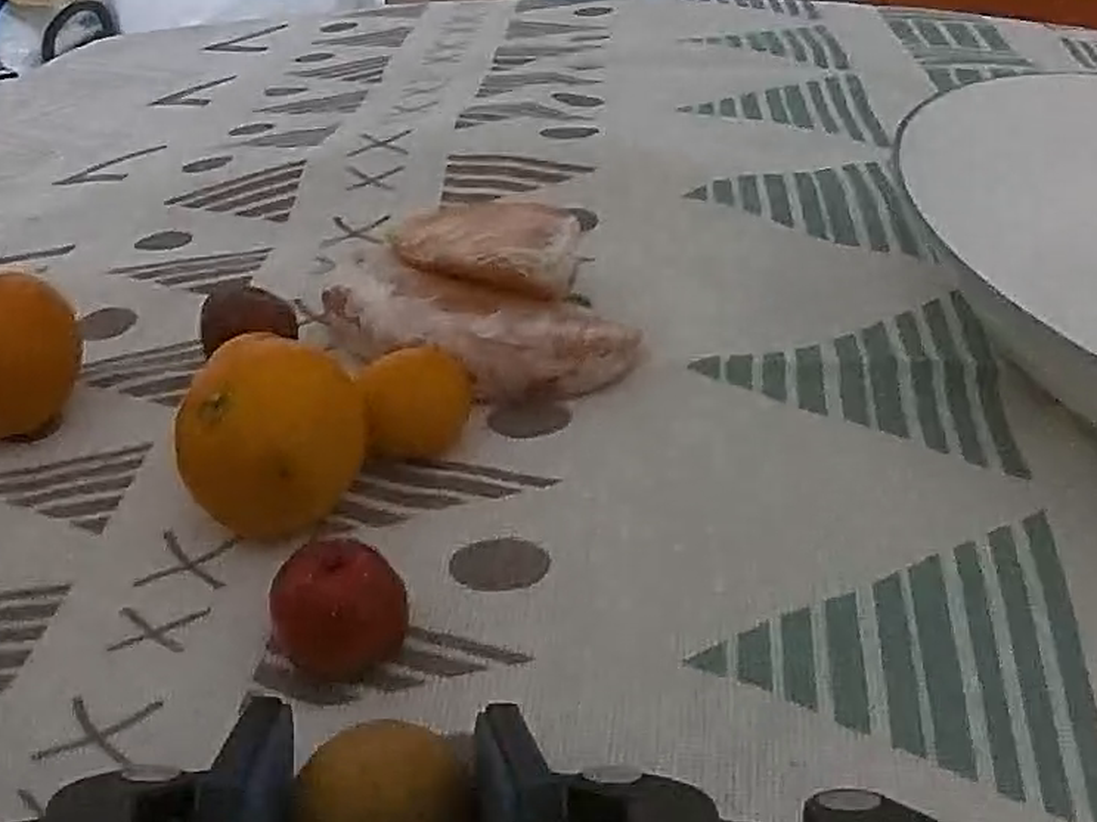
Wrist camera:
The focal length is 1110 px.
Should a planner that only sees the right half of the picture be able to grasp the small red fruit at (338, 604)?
no
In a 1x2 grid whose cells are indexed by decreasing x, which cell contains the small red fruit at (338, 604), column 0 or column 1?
column 1
